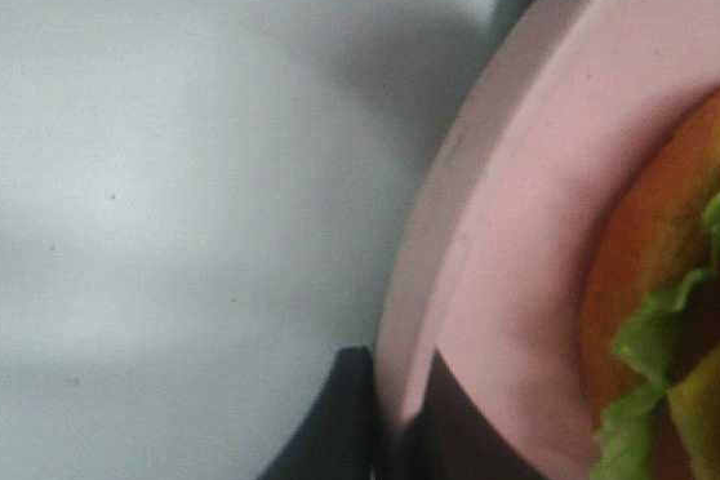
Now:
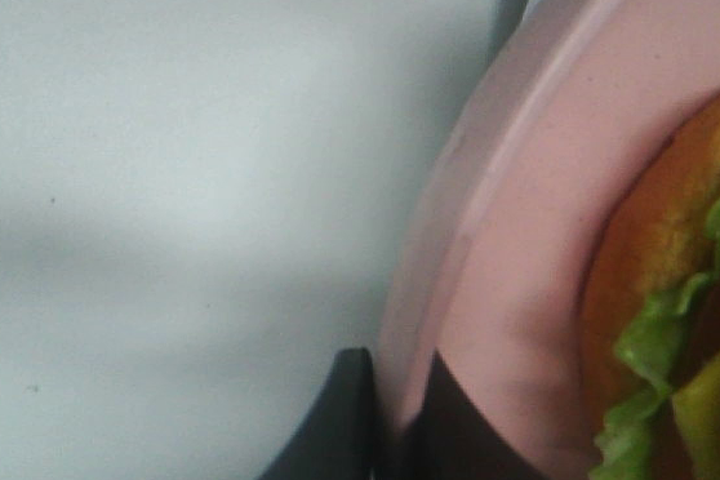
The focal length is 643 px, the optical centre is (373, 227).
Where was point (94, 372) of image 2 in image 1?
[139, 354]
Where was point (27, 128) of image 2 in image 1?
[109, 117]
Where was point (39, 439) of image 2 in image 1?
[83, 420]
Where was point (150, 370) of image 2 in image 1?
[185, 353]
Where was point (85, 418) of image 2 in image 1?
[126, 399]
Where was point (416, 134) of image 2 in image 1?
[415, 142]
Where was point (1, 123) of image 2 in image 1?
[87, 110]
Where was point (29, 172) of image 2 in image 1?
[106, 159]
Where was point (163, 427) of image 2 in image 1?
[189, 407]
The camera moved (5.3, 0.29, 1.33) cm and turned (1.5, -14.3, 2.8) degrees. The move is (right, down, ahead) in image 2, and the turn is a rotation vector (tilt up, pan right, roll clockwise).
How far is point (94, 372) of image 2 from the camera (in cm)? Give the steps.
Match in image 1: (139, 354)
Lens distortion: small
Without the rotation = (139, 354) rotated by (-1.5, 14.3, -2.8) degrees = (314, 371)
Shift in x = 314 − 94 = 220 px
Pixels from centre = 314 − 373 = -59 px
Depth = (focal length × move right − pixels from centre × move ahead) / shift = (643 × 5.3 − (-59) × 1.33) / 220 = (3407.9 − (-78.47)) / 220 = 3486.37 / 220 = 15.8 cm
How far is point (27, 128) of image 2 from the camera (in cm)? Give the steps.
Match in image 1: (109, 117)
Lens distortion: small
Without the rotation = (109, 117) rotated by (-1.5, 14.3, -2.8) degrees = (279, 149)
Shift in x = 279 − 27 = 252 px
Pixels from centre = 279 − 373 = -94 px
Depth = (focal length × move right − pixels from centre × move ahead) / shift = (643 × 5.3 − (-94) × 1.33) / 252 = (3407.9 − (-125.02)) / 252 = 3532.92 / 252 = 14.0 cm
